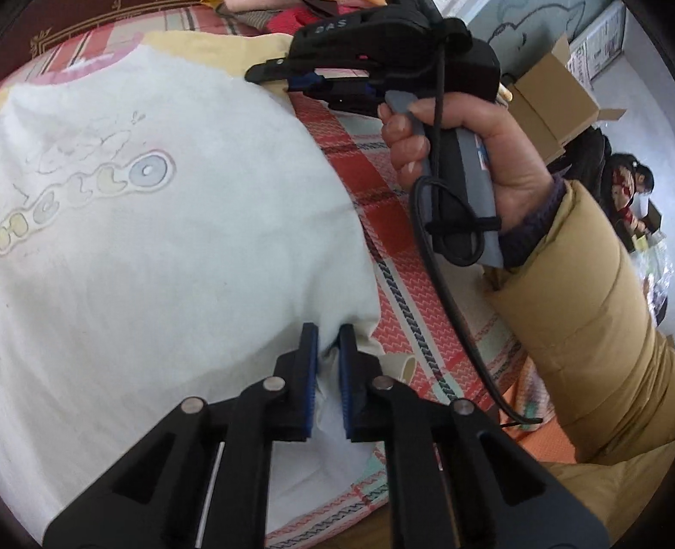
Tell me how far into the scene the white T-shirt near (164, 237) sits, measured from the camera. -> About 0.117 m
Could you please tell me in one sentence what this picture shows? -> A white T-shirt lies on a red plaid cloth, with a gripper's black jaws at its lower edge and a person's hand holding another black and grey gripper device near its sleeve.
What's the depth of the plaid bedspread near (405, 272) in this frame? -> About 0.193 m
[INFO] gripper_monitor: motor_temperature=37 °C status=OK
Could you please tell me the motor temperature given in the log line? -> 37 °C
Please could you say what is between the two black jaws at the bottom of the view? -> Part of the white T-shirt
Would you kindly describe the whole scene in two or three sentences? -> A white T-shirt with pale yellow sleeves and a printed design is spread out on a red, white and green plaid cloth. Black gripper jaws reach in from the bottom, while a person in a puffy tan jacket holds a black and grey handheld device with a cable on the right. An open cardboard box and other items are in the background at the upper right.
